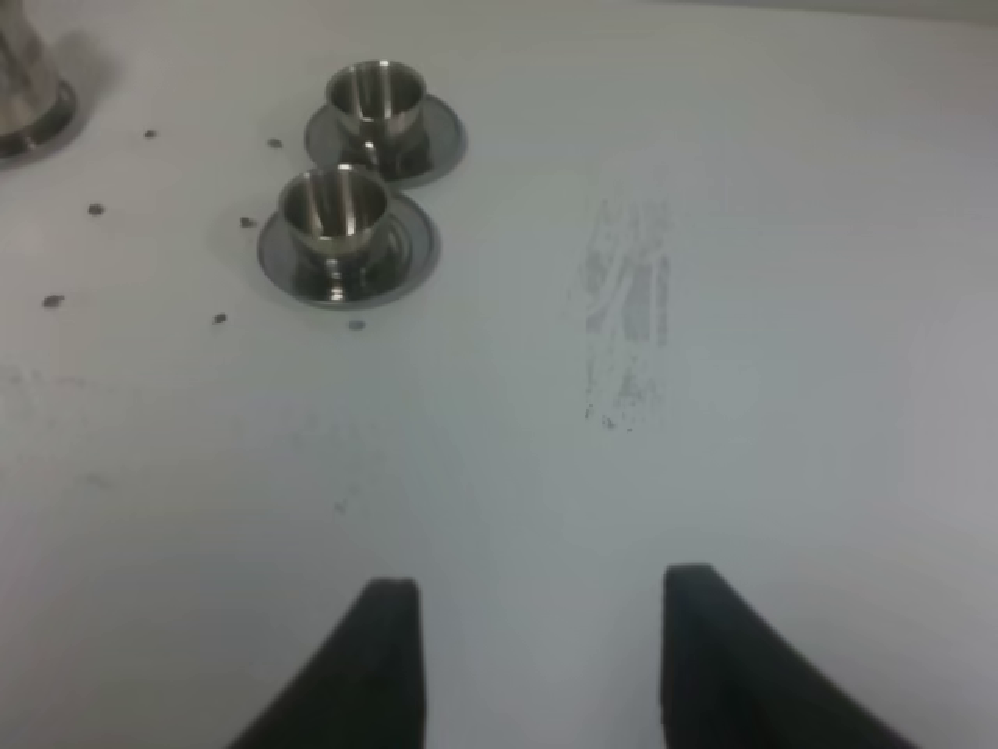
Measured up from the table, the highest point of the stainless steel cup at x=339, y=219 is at 4.0 centimeters.
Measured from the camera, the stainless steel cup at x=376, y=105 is 57.6 centimeters away.
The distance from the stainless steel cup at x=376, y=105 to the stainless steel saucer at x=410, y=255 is 11.5 centimeters.
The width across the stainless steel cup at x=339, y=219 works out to 5.6 centimeters.
